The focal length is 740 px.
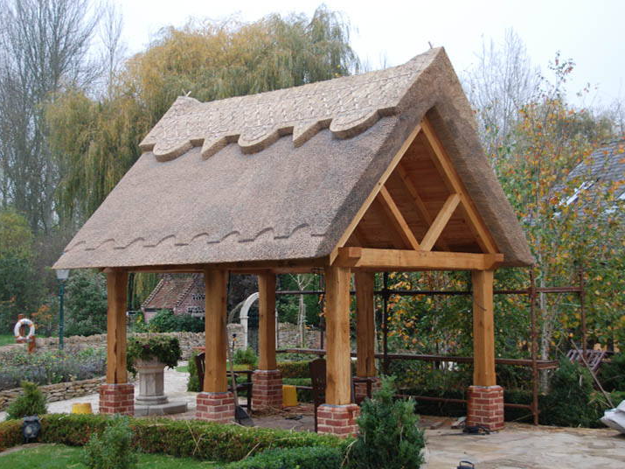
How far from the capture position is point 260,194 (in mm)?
9336

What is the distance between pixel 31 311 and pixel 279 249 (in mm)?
23222

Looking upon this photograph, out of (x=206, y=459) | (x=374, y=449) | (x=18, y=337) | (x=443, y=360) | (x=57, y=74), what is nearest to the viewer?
(x=374, y=449)

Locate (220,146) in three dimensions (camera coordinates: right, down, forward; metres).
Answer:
(-1.38, -1.32, 11.13)

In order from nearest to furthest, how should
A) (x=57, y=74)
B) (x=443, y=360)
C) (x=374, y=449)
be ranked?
(x=374, y=449) < (x=443, y=360) < (x=57, y=74)

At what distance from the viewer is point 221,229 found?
361 inches

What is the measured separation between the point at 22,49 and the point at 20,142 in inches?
179

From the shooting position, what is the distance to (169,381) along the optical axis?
58.9 feet

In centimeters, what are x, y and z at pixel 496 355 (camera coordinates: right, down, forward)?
(310, 205, 1258)

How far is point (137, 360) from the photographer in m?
12.1

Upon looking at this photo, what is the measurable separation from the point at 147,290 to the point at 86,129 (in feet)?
17.7

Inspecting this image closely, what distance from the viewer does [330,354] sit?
840 cm

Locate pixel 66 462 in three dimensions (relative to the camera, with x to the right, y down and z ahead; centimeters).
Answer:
(-288, 267, 866)

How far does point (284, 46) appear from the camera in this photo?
76.9 ft

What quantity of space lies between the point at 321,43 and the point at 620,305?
1395 centimetres

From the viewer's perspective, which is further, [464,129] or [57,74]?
[57,74]

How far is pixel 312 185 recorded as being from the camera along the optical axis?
8.77 meters

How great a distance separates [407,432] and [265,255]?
8.36 feet

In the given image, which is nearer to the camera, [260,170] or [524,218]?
[260,170]

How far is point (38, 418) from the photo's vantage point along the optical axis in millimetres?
10126

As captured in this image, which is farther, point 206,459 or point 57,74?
point 57,74

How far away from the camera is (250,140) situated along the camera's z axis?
10.4 metres

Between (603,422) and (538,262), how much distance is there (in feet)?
10.6
